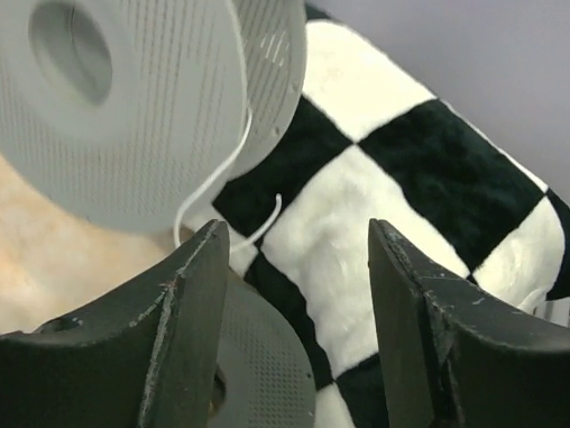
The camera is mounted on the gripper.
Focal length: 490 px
How far off is the grey spool @ (265, 411) from the hand's fingertips?
Options: 28 centimetres | 14 centimetres
Answer:
28 centimetres
